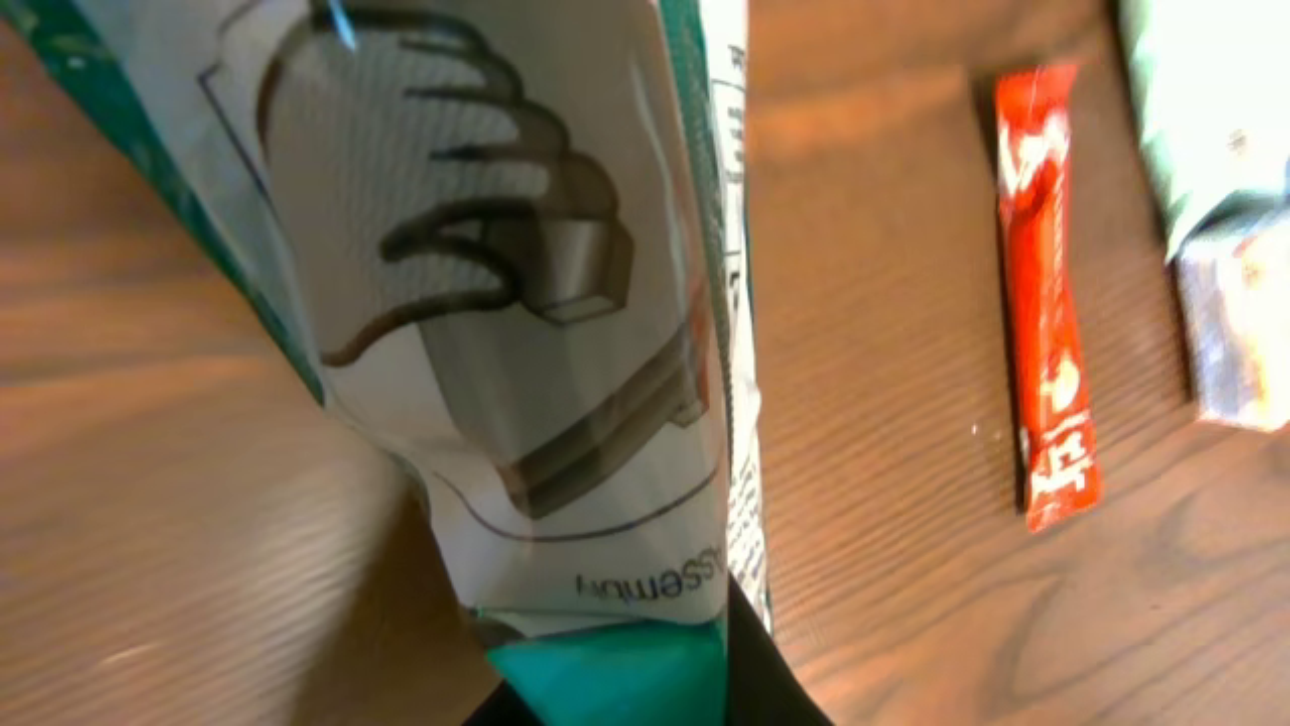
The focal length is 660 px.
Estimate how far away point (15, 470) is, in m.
0.144
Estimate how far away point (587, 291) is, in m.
0.063
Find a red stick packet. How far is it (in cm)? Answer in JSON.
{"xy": [1059, 442], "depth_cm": 23.7}
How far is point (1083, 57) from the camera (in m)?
0.228
